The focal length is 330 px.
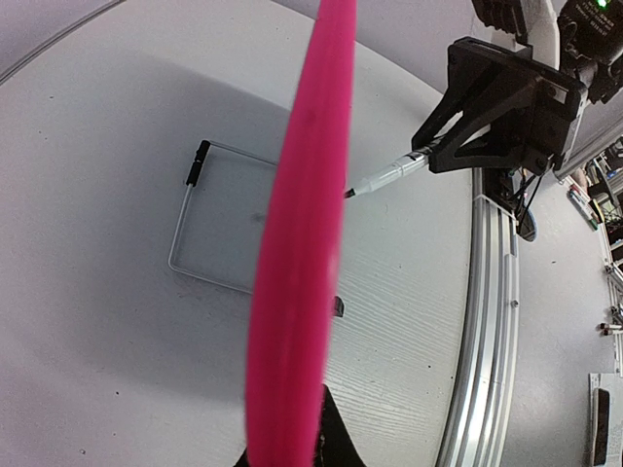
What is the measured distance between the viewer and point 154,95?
367 mm

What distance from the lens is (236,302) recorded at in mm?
295

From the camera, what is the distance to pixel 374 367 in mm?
311

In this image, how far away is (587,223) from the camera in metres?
0.650

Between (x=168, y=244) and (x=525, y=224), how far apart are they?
569 mm

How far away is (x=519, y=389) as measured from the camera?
349 mm

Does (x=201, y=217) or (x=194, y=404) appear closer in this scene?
(x=194, y=404)

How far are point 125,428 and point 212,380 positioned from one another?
9.0 centimetres

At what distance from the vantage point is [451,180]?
491 millimetres

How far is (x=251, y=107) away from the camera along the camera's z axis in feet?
1.344

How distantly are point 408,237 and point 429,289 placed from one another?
7.0 centimetres

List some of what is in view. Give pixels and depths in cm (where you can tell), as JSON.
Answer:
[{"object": "wire stand", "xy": [185, 224]}, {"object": "marker", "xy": [384, 178], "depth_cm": 15.8}]

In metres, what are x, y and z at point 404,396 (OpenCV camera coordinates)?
(0.106, 0.177, 0.306)

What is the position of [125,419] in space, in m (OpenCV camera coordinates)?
(-0.147, 0.159, 0.215)

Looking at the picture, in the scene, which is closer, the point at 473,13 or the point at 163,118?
the point at 163,118

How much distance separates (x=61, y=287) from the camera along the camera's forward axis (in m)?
0.241

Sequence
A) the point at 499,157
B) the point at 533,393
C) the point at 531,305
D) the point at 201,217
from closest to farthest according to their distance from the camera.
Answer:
the point at 499,157 → the point at 201,217 → the point at 533,393 → the point at 531,305

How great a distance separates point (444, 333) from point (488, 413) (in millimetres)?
121
